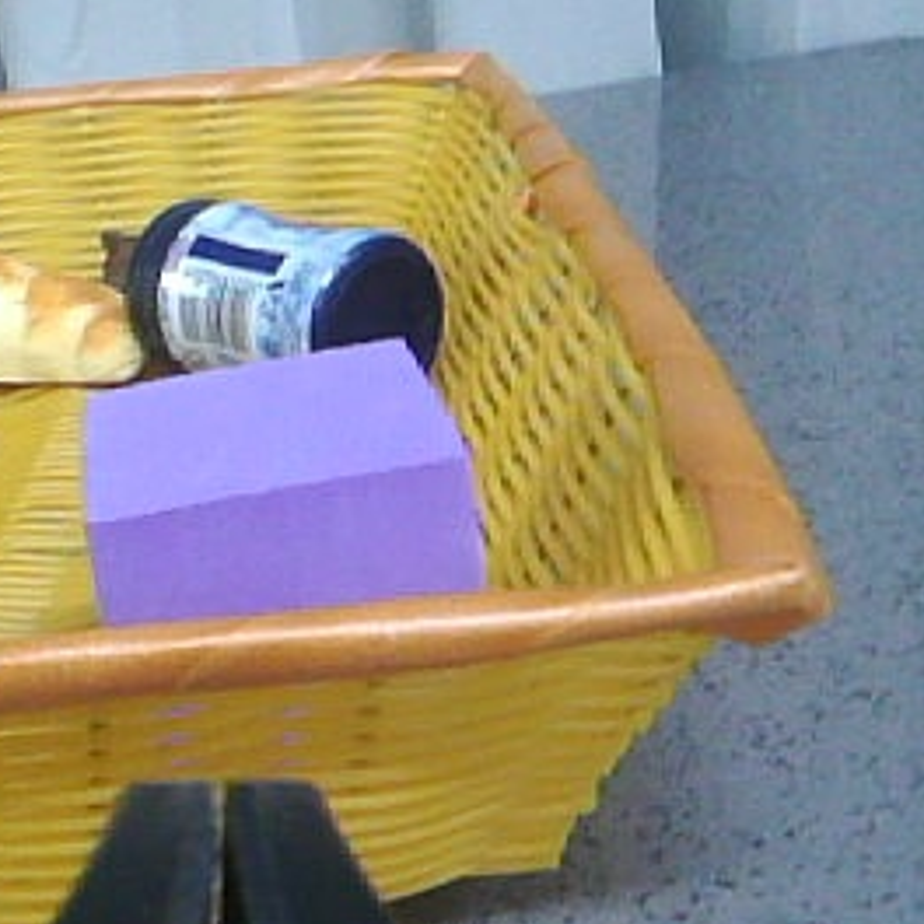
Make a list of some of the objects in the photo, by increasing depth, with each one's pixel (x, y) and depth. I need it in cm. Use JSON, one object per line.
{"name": "purple box", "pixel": [334, 477], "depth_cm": 26.2}
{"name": "dark blue can", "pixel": [208, 281], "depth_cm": 44.7}

